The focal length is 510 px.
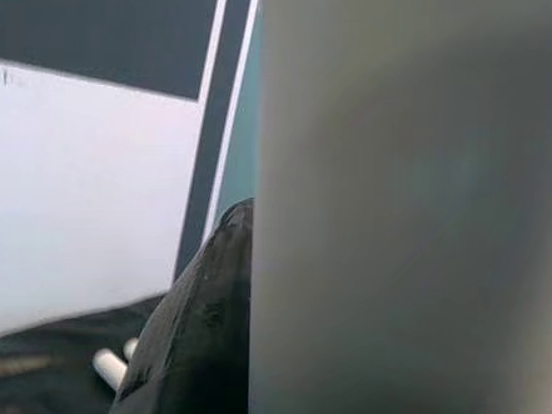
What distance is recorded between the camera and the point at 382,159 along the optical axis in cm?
5.2

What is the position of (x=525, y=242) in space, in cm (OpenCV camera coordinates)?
(2.7, 0.4, 5.3)

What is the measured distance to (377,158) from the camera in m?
0.052

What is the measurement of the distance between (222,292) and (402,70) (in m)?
0.036

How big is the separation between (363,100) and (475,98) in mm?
11

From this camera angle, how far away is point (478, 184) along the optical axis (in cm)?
5.1

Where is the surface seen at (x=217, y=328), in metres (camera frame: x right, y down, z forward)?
(-0.007, 0.015, 0.063)

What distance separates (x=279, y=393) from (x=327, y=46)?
1.52 inches

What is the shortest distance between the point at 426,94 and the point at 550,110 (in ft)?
0.041

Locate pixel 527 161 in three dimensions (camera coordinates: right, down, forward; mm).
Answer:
(26, -5, 50)

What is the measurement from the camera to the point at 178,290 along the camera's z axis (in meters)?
0.069

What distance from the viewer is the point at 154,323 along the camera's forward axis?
67 millimetres

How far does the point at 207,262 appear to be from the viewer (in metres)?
0.072

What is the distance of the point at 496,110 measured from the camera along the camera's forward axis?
1.90 inches

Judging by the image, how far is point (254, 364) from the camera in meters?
0.060

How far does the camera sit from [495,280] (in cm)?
5.4
